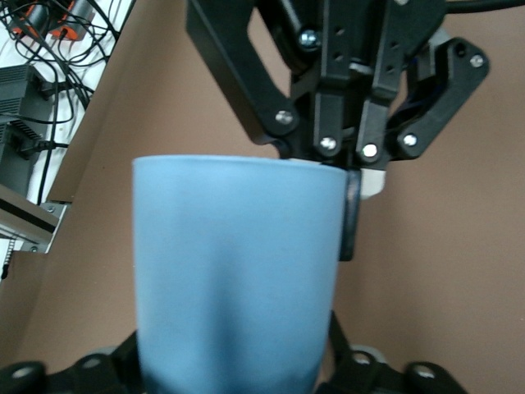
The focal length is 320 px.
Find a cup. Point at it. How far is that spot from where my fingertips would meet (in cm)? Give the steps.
Where the fingertips would meet: pixel (245, 320), depth ~ 16.4 cm
Cup: pixel (238, 234), depth ~ 9.4 cm
Ahead = object depth - fingertip depth = 9.4 - 16.4 = -7.0 cm
Right of the fingertips ~ 0.2 cm
Down from the fingertips ~ -5.2 cm
Distance = sqrt(ahead**2 + right**2 + down**2) = sqrt((-7.0)**2 + 0.2**2 + (-5.2)**2) = 8.7 cm
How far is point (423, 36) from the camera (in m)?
0.13
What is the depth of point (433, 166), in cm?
45.3
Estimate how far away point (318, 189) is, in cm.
10.2
